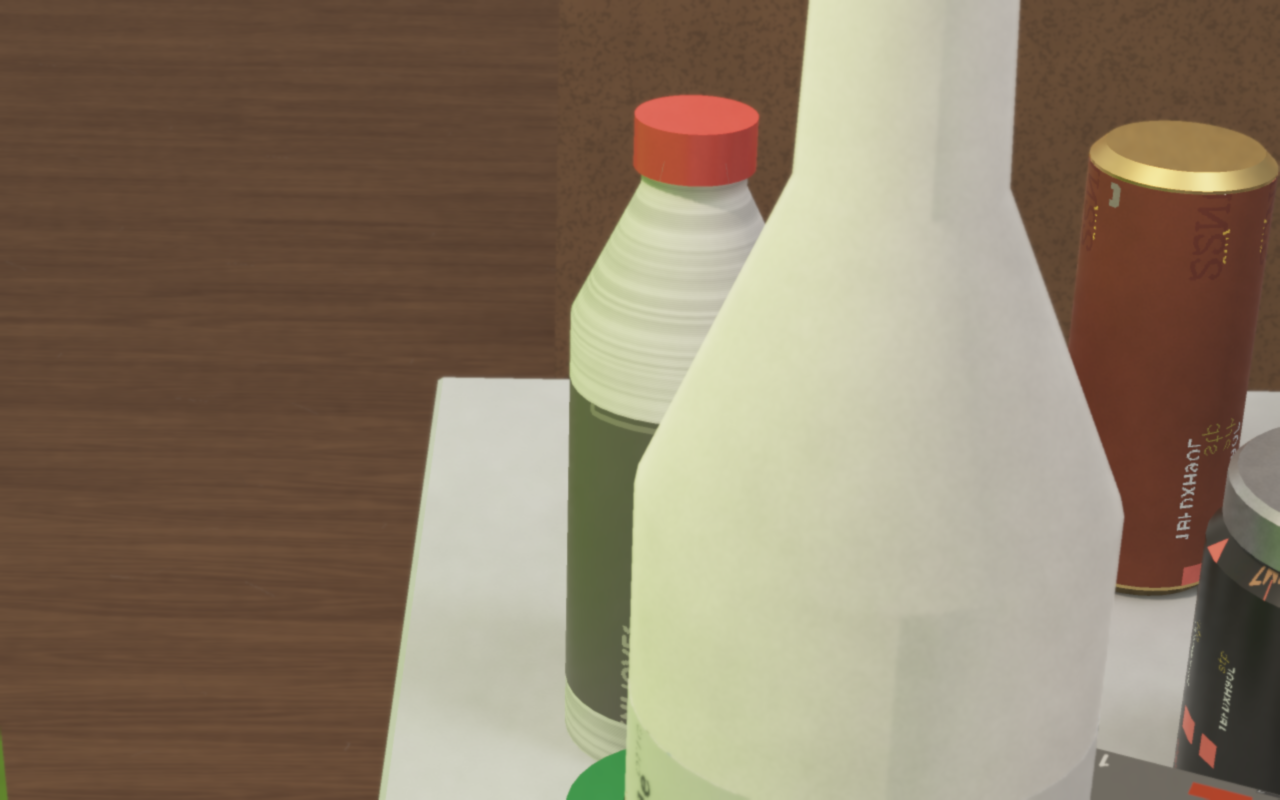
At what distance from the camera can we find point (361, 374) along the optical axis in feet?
8.269

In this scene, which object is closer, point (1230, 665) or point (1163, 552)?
point (1230, 665)

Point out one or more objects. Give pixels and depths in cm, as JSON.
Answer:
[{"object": "can", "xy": [1169, 328], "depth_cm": 69.6}]

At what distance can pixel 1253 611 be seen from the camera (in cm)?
57.7

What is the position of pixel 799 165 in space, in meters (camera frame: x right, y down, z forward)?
(0.023, -0.034, 0.358)

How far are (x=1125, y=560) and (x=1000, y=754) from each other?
0.374 m

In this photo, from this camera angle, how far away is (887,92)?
0.342m

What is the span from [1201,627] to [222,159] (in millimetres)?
2610

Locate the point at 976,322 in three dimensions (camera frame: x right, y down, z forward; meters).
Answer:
(0.048, -0.011, 0.351)

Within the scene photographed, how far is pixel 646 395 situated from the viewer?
596 millimetres

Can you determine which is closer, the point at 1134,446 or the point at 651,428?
the point at 651,428

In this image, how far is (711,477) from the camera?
0.362 meters

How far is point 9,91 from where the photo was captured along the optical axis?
10.903 feet

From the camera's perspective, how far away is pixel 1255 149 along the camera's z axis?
2.295ft

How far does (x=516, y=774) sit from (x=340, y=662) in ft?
4.549

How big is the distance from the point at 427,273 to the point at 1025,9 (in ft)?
2.915

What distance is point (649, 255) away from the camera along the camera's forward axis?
594 mm

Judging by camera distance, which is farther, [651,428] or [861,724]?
[651,428]
